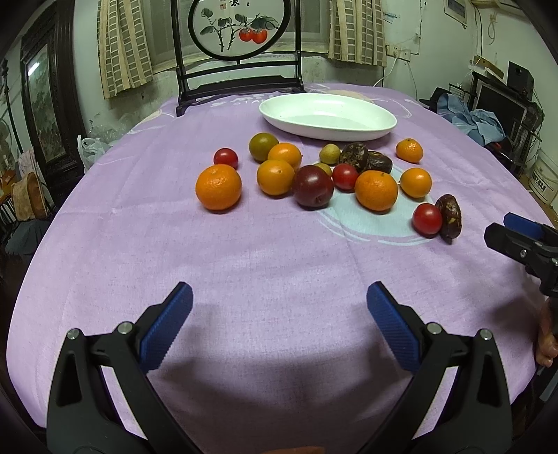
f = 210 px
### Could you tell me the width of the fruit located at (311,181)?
It measures about 37 mm.

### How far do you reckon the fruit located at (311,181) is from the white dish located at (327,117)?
Roughly 275 mm in a straight line.

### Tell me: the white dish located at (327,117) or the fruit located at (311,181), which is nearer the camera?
The nearer one is the fruit.

